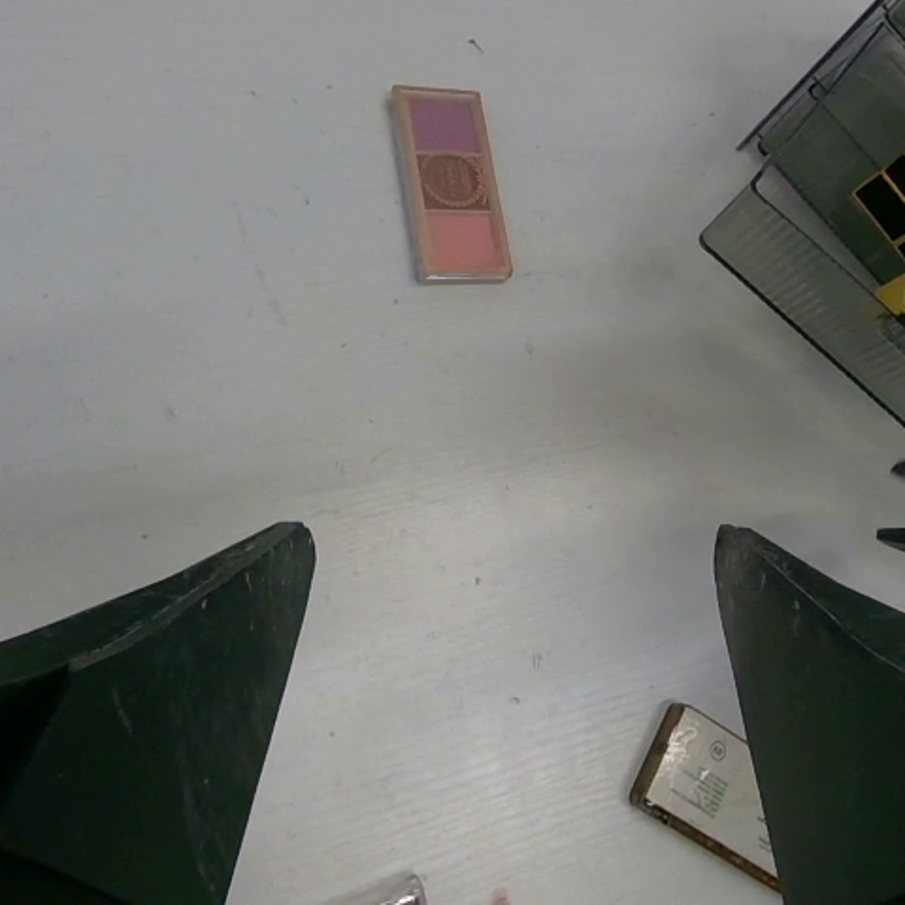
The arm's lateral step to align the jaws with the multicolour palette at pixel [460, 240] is 3.4 cm to the left.
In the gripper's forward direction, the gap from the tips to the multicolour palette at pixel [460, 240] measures 23.7 cm.
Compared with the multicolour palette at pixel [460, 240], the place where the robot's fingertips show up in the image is lower.
